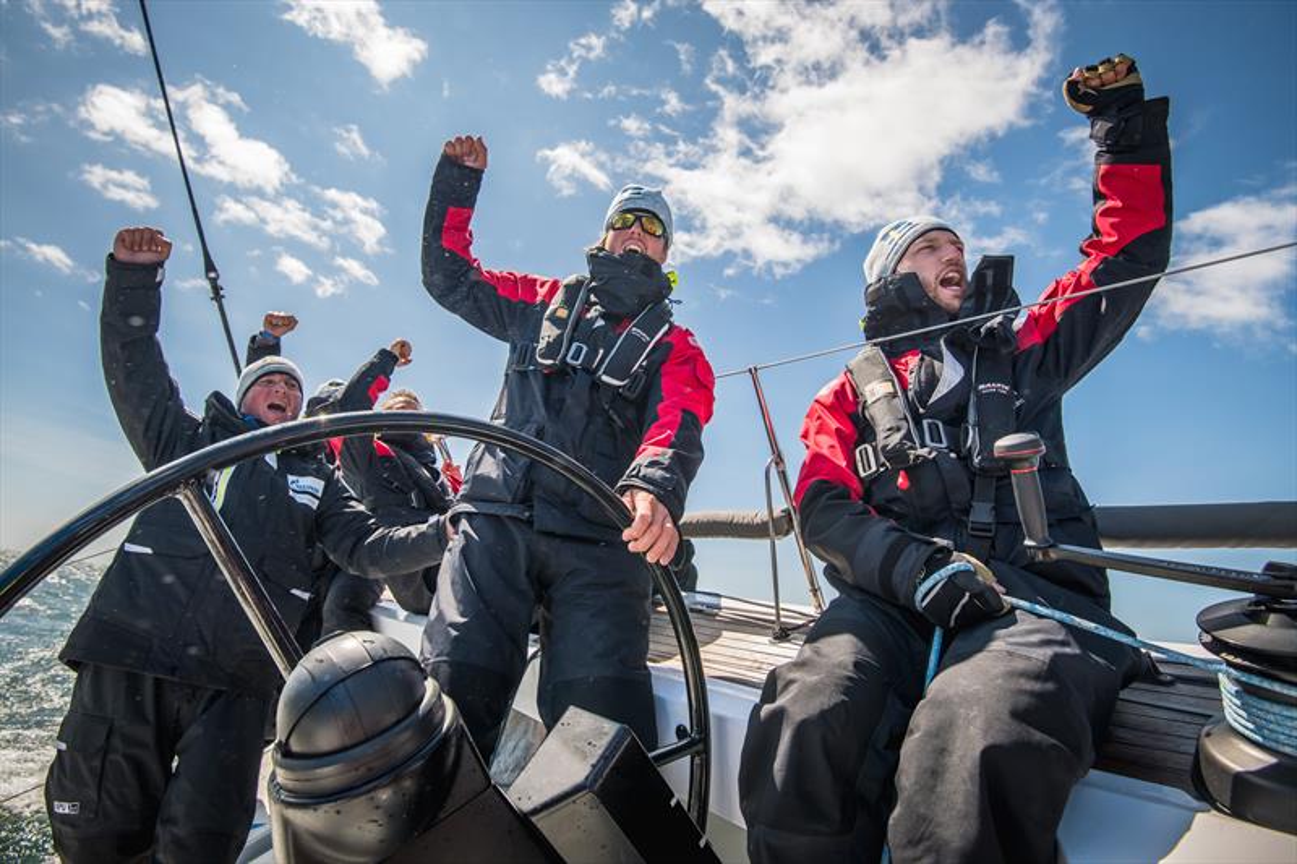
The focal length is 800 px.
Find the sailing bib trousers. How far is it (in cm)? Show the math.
Location: (928, 741)
Edge pixels: (740, 790), (1135, 670)
Span in pixels = √((1135 - 740)² + (790 - 670)²) = 413 px
Actual span ≈ 73.0 cm
Distance = focal length × actual span / span in pixels = 800 × 73.0 / 413 = 141.4 cm
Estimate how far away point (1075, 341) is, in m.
2.07
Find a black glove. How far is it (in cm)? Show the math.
Location: (958, 592)
Edge pixels: (915, 587), (1007, 603)
Span in pixels = √((1007 - 915)² + (603 - 587)²) = 93 px
Actual span ≈ 18.8 cm
Distance = focal length × actual span / span in pixels = 800 × 18.8 / 93 = 161.7 cm
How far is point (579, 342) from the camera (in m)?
2.36
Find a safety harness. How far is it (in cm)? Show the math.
Location: (941, 435)
Edge pixels: (967, 548), (986, 260)
Span in pixels = √((986 - 967)² + (548 - 260)²) = 289 px
Actual span ≈ 72.2 cm
Distance = focal length × actual span / span in pixels = 800 × 72.2 / 289 = 199.9 cm
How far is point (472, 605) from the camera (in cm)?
192.4
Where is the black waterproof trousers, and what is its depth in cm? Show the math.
Location: (568, 626)
Edge pixels: (438, 584), (649, 678)
Span in pixels = √((649 - 438)² + (678 - 584)²) = 231 px
Actual span ≈ 55.9 cm
Distance = focal length × actual span / span in pixels = 800 × 55.9 / 231 = 193.6 cm
